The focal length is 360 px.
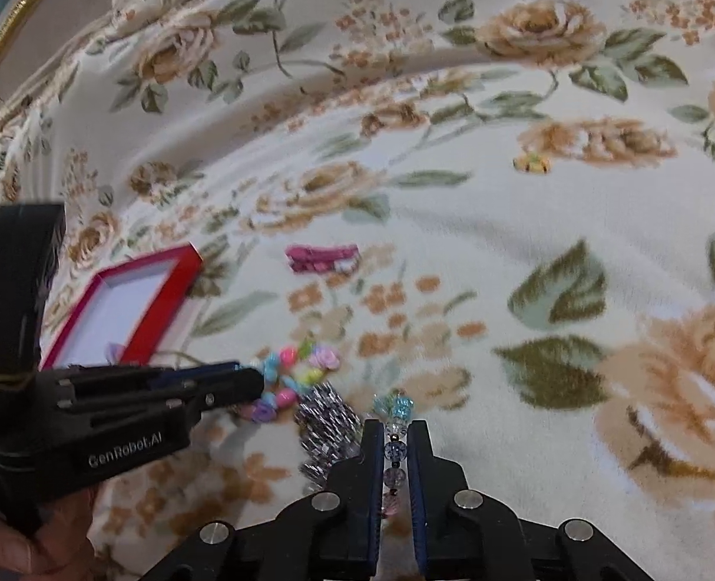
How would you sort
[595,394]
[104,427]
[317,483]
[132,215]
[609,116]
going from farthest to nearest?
[132,215], [609,116], [317,483], [595,394], [104,427]

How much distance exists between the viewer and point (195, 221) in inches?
17.34

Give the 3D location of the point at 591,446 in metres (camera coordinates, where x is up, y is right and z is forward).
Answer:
(-0.056, 0.087, 0.105)

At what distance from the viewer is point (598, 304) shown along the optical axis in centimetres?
15.2

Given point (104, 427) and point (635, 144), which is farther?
point (635, 144)

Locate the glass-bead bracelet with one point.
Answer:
(399, 407)

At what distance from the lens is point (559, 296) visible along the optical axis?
0.166 metres

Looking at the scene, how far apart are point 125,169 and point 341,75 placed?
41.8cm

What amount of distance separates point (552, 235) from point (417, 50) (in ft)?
1.316

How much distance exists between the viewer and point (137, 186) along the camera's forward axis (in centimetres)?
56.7

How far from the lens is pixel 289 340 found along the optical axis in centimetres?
22.1

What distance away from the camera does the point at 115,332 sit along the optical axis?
0.333 metres

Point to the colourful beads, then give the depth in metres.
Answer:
[290, 362], 0.207 metres

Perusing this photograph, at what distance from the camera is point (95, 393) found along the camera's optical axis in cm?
14.5

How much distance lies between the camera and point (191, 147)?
1.775 ft

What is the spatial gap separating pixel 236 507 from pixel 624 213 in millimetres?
280

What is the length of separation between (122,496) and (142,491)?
2.6cm

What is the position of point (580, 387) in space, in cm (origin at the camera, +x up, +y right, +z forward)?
(-3.8, 9.1, 12.5)

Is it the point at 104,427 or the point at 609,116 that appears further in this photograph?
the point at 609,116
